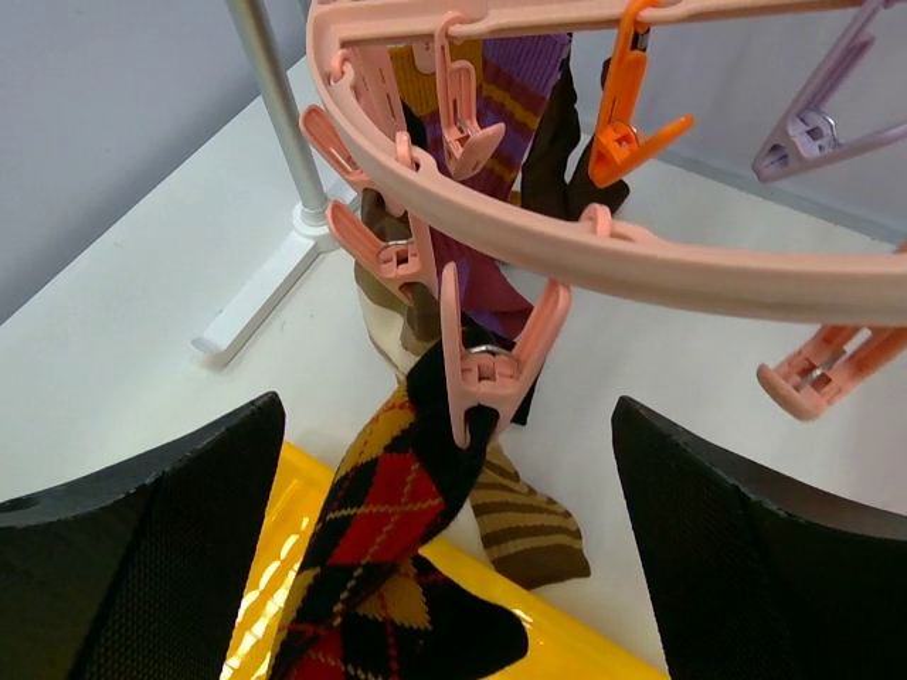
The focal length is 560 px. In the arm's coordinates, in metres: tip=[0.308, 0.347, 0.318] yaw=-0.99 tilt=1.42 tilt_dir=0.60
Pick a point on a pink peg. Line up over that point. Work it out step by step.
Pink peg: pixel (475, 369)
Going straight down, the gripper lands at: (445, 407)
Gap right in the image ≈ 0.008 m
Gap up in the image ≈ 0.009 m
Image right, in the arm's axes = (cos(yaw), sin(yaw)) = (cos(-0.99), sin(-0.99)) = (0.549, -0.836)
Image up, in the arm's axes = (-sin(yaw), cos(yaw)) = (0.836, 0.549)
Move = gap right × image right + gap up × image up = 0.008 × (0.549, -0.836) + 0.009 × (0.836, 0.549) = (0.012, -0.002) m
Goal = tip + move = (0.308, 0.347) + (0.012, -0.002) = (0.320, 0.345) m
Length of the move = √(0.012² + (-0.002)²) = 0.012 m
Lined up already (within 0.02 m)? 0.012 < 0.02, so yes
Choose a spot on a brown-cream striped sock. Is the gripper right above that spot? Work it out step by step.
Brown-cream striped sock: pixel (532, 531)
Going straight down, the gripper lands at: (445, 407)
Gap right in the image ≈ 0.026 m
Gap up in the image ≈ 0.026 m, after correcting for the viewing angle (in raw pixels, the point is below the landing spot)
Image right, in the arm's axes = (cos(yaw), sin(yaw)) = (cos(-0.99), sin(-0.99)) = (0.549, -0.836)
Image up, in the arm's axes = (-sin(yaw), cos(yaw)) = (0.836, 0.549)
Move = gap right × image right + gap up × image up = 0.026 × (0.549, -0.836) + 0.026 × (0.836, 0.549) = (0.036, -0.007) m
Goal = tip + move = (0.308, 0.347) + (0.036, -0.007) = (0.344, 0.340) m
Length of the move = √(0.036² + (-0.007)²) = 0.037 m
Lined up (within 0.02 m)? 0.037 ≥ 0.02, so no
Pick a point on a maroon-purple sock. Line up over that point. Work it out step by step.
Maroon-purple sock: pixel (496, 85)
Going straight down, the gripper lands at: (445, 407)
Gap right in the image ≈ 0.018 m
Gap up in the image ≈ 0.248 m
Image right, in the arm's axes = (cos(yaw), sin(yaw)) = (cos(-0.99), sin(-0.99)) = (0.549, -0.836)
Image up, in the arm's axes = (-sin(yaw), cos(yaw)) = (0.836, 0.549)
Move = gap right × image right + gap up × image up = 0.018 × (0.549, -0.836) + 0.248 × (0.836, 0.549) = (0.217, 0.121) m
Goal = tip + move = (0.308, 0.347) + (0.217, 0.121) = (0.525, 0.468) m
Length of the move = √(0.217² + 0.121²) = 0.248 m
Lined up already (within 0.02 m)? 0.248 ≥ 0.02, so no
